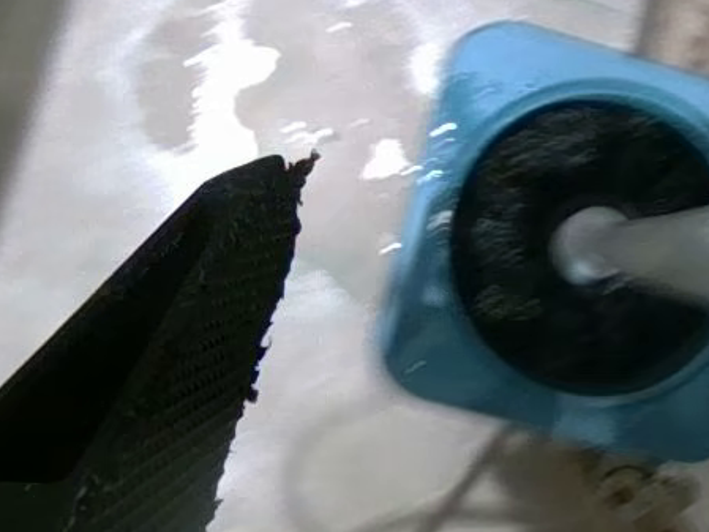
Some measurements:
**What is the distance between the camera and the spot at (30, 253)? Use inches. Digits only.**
17.3

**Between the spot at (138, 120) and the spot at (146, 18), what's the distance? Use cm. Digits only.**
4.1

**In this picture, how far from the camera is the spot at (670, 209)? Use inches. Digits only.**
9.8

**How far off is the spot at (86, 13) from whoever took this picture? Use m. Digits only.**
0.431

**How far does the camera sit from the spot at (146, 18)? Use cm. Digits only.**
42.9

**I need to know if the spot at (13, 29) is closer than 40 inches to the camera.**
Yep

